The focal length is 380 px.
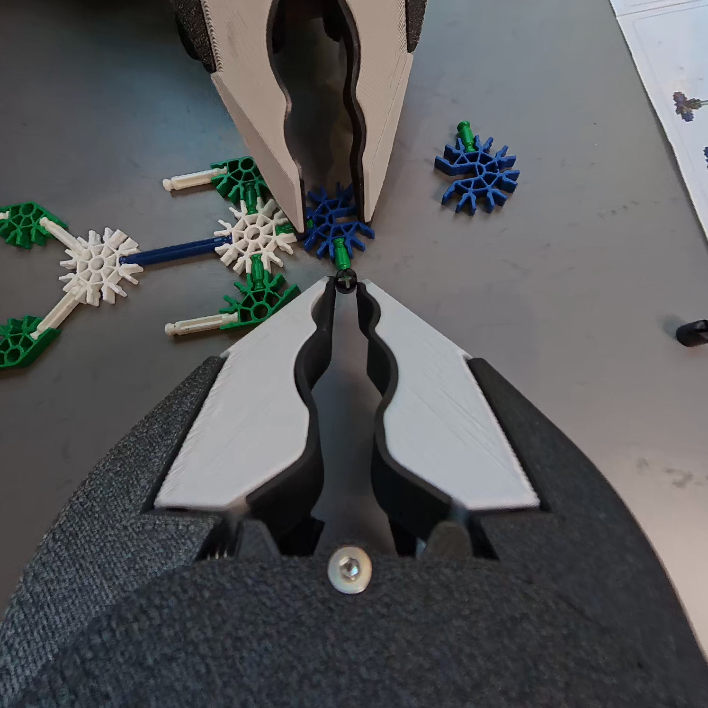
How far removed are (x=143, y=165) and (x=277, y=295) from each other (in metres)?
0.108

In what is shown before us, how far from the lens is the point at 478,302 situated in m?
0.161

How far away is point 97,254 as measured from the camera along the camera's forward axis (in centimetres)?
17.8

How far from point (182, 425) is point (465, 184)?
0.501 ft

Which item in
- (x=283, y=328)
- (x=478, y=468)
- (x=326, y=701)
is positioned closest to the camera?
(x=326, y=701)

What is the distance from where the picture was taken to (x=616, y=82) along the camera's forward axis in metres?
0.173

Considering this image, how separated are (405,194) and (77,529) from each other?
0.544ft

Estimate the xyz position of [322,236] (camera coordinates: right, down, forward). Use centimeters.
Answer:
(-1.4, -5.4, 16.8)

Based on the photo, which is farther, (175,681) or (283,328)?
(283,328)

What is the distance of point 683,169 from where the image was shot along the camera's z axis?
162 mm

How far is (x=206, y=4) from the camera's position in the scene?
11.3 cm

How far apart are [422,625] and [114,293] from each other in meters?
0.187

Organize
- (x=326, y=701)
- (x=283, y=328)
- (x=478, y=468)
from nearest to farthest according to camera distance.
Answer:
(x=326, y=701) → (x=478, y=468) → (x=283, y=328)

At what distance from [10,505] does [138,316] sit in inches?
3.64

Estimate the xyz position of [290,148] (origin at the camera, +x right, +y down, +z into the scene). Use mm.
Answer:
(-32, -104, 184)

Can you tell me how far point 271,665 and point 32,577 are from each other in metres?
0.038

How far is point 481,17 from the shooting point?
0.187 m

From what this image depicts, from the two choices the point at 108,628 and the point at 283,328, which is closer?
the point at 108,628

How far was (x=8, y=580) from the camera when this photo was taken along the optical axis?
15.9 cm

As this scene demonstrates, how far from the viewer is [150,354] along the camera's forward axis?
0.171m

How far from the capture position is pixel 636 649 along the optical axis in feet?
0.169

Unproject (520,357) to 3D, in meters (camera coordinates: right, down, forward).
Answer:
(0.067, 0.000, 0.156)

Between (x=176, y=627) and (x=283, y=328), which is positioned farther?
(x=283, y=328)
